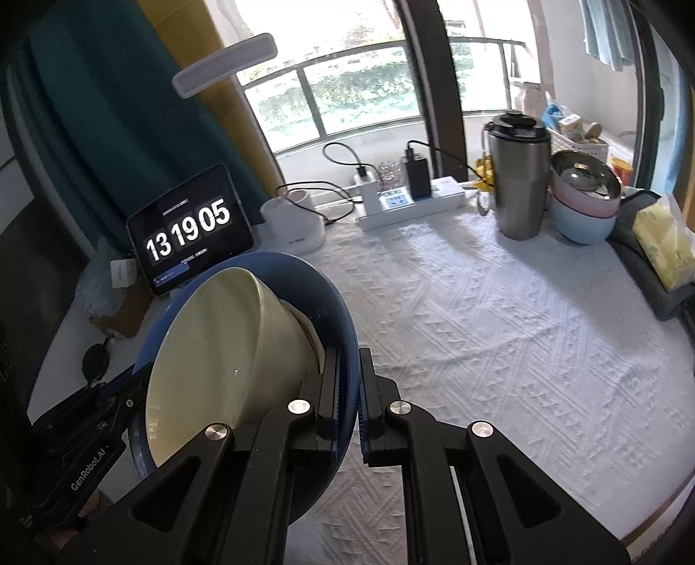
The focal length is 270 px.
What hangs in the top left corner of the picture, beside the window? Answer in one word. Curtain
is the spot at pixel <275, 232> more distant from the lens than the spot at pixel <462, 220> yes
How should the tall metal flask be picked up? Upright, with a firm grip around its body.
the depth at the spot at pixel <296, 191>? ~44.9 centimeters
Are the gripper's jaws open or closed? They are nearly closed, with the jaws close together at the rim of the bowls.
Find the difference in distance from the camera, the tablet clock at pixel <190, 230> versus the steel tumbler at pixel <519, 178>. ~17.7 centimeters
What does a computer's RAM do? Temporarily holds data in use
